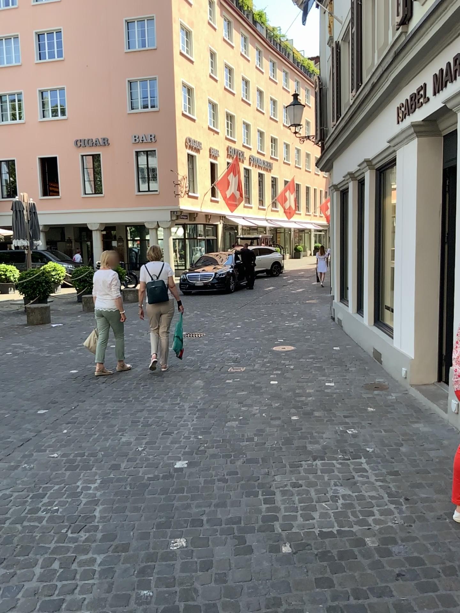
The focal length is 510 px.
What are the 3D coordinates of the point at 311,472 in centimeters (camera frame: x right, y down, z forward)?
(55, 115, 351)

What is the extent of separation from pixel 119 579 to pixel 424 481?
197cm

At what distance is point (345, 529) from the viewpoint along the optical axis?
279 cm

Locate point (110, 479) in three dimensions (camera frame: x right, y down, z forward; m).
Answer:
(-0.84, 1.21, 3.56)

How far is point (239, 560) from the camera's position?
257 cm

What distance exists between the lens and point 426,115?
4.50 m

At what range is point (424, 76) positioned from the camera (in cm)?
476

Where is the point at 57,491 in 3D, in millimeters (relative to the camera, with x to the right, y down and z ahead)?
(-1160, 1245, 3420)

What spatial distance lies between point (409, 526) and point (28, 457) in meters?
2.83

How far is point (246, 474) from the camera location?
3518 mm

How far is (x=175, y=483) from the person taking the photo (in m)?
3.44

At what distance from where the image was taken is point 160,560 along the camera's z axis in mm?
2607

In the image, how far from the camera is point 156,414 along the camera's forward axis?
16.0 feet

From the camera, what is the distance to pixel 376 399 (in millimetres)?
4945
